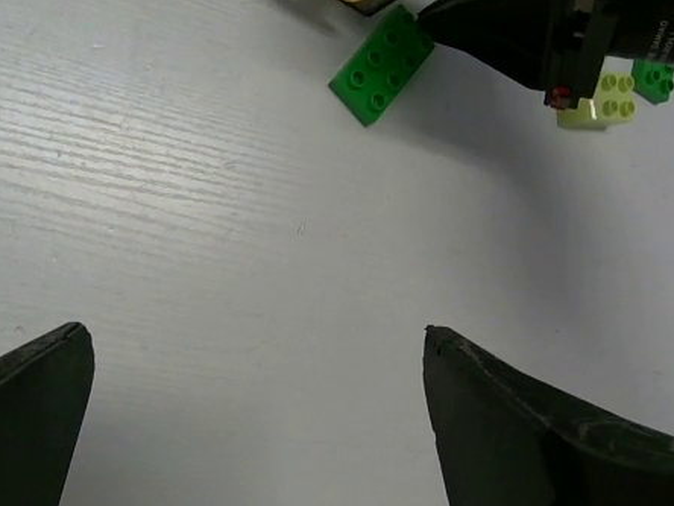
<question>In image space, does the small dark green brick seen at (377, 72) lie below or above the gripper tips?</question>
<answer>Above.</answer>
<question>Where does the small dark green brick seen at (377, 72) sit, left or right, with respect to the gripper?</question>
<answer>Right.</answer>
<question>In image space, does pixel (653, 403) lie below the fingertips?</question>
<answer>Yes.</answer>
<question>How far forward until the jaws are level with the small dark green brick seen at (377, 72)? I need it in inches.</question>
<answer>About 8.2in.</answer>
